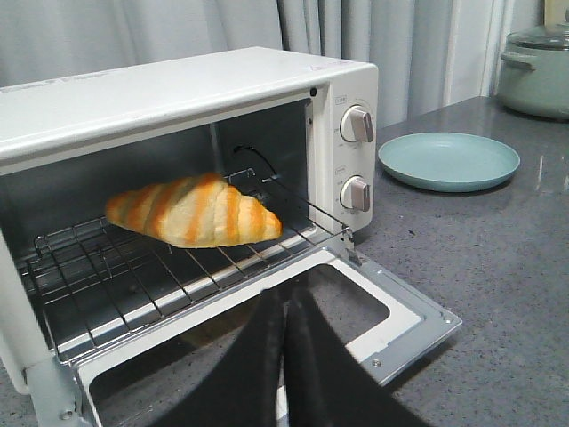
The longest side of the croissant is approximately 14.6cm.
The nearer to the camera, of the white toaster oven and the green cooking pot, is the white toaster oven.
